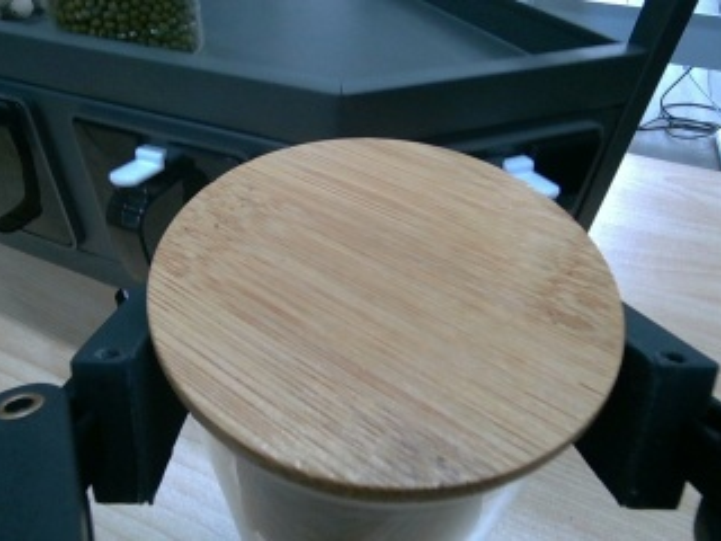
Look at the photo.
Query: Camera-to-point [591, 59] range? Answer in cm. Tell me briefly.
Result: 17.9 centimeters.
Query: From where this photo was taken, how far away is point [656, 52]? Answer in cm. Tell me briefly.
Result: 18.8 centimeters, roughly.
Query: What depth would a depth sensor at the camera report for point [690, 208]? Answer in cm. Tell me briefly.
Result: Roughly 37.8 centimeters.
